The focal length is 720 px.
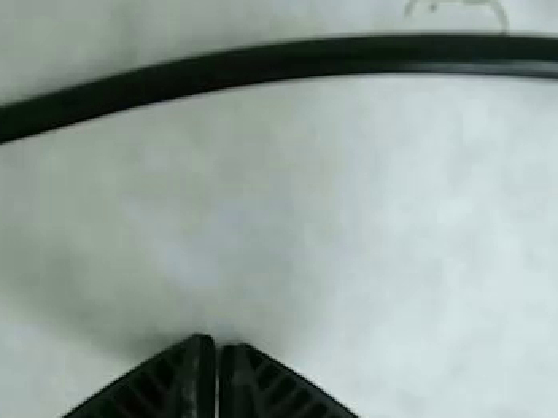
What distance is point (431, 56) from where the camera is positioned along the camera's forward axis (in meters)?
0.10

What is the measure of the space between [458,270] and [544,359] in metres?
0.02

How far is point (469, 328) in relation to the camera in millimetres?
118

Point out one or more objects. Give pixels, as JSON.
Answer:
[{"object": "black cable", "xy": [259, 64]}]

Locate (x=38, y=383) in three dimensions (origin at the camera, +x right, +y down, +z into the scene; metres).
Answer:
(-0.042, 0.030, 0.122)

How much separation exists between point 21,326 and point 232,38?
2.32 inches

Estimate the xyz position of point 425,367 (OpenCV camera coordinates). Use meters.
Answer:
(0.024, 0.027, 0.121)

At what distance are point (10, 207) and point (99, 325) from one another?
0.02 meters

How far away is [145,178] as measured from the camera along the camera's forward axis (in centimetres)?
10.7

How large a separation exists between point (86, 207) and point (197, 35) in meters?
0.03

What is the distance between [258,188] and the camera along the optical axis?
0.354ft

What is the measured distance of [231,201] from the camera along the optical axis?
109mm

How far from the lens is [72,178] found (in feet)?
0.35

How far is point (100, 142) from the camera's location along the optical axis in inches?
4.13

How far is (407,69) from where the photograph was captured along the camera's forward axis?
0.10 meters
